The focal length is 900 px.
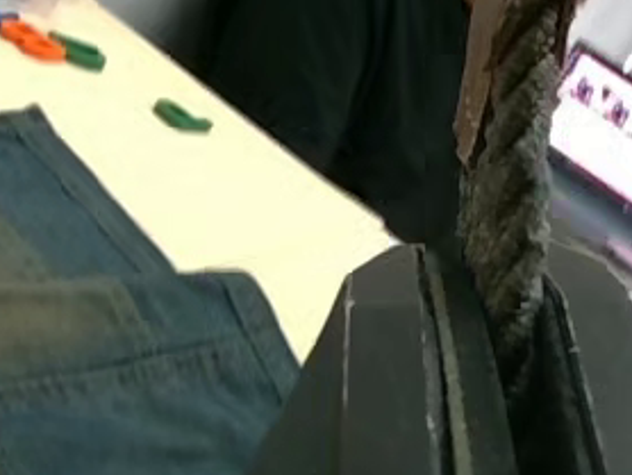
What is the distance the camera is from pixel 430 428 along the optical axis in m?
0.061

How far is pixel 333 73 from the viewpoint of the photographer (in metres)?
0.904

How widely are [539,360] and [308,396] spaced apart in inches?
0.72

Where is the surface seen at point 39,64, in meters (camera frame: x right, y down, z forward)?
(-0.196, -0.123, 0.662)

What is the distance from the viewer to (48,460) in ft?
1.036

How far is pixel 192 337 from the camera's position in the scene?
0.414 metres

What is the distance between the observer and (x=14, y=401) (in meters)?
0.330

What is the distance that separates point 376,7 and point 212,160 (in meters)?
0.327

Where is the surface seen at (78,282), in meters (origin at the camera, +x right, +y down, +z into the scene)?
(-0.102, 0.020, 0.401)

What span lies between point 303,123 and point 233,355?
50.3 centimetres

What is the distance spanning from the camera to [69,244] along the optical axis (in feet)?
1.485

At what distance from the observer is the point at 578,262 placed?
0.251 feet

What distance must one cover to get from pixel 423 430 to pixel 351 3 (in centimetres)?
88.3

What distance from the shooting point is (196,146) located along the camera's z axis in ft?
2.263

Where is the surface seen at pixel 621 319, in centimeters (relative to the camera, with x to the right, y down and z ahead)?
(2.4, 0.7, 6.9)

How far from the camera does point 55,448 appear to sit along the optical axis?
32.2cm
